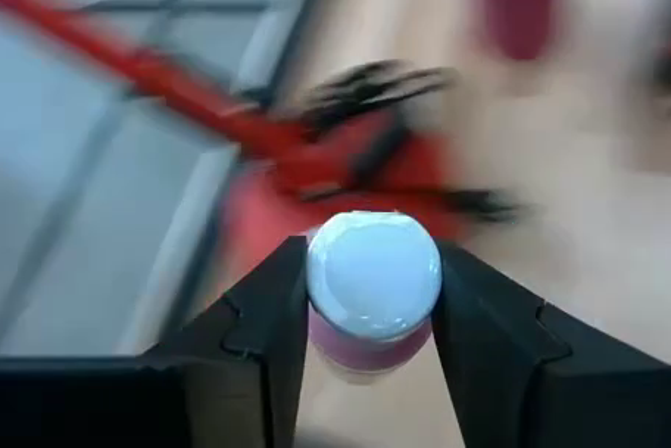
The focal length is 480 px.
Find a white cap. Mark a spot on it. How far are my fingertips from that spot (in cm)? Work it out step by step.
Where the fingertips would meet: pixel (371, 270), depth ≈ 11.0 cm
White cap: pixel (374, 258), depth ≈ 9.7 cm
Ahead = object depth − fingertip depth = 9.7 − 11.0 = -1.3 cm
Right of the fingertips ≈ 0.0 cm
Down from the fingertips ≈ -0.5 cm
Straight-line distance = √(ahead² + right² + down²) = √((-1.3)² + 0.0² + (-0.5)²) = 1.4 cm
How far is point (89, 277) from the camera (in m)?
1.524
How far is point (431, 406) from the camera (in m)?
0.256
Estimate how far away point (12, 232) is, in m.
1.755
